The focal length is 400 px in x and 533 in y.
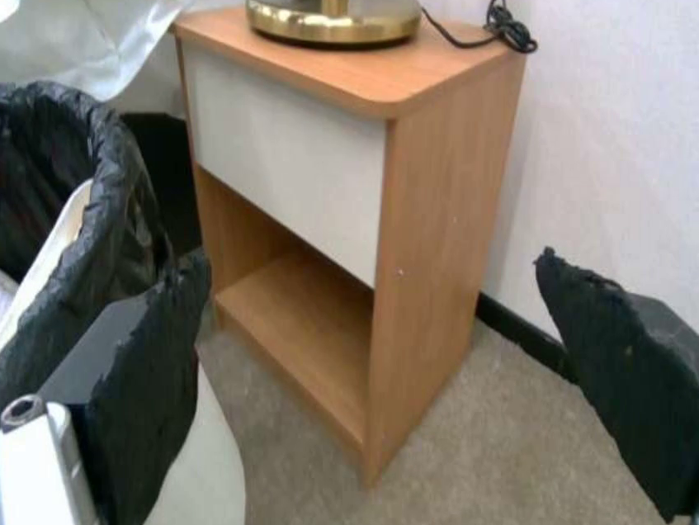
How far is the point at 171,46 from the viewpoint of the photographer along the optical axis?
0.587m

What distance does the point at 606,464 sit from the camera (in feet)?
2.094

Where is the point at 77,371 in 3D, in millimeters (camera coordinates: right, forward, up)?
(-53, 76, -16)

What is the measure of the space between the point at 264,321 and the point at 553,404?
528 mm

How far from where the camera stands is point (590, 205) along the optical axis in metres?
0.636

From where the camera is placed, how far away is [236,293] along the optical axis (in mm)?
761

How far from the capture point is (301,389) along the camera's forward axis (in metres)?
0.639

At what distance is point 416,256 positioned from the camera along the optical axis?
1.507ft

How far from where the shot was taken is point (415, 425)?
0.660 metres

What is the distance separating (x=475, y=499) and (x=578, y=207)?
38.3cm

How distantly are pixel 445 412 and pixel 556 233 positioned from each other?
29.9 cm

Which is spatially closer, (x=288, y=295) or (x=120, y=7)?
(x=120, y=7)

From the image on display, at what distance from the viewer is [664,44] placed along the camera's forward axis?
51.6 cm

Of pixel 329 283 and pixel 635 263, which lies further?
pixel 329 283

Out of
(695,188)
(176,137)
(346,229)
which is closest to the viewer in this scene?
(346,229)

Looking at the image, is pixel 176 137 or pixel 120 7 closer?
pixel 120 7

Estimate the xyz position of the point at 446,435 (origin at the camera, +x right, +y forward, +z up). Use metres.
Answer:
(0.161, 0.661, -0.216)

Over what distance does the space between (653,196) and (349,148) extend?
18.41 inches

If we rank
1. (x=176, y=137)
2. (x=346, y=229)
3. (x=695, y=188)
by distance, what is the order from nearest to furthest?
(x=346, y=229) → (x=695, y=188) → (x=176, y=137)

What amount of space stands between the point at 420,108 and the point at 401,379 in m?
0.286

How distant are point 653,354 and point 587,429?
0.718m

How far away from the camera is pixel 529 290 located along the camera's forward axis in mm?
755

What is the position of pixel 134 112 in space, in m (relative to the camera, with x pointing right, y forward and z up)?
(-0.335, 0.617, 0.175)
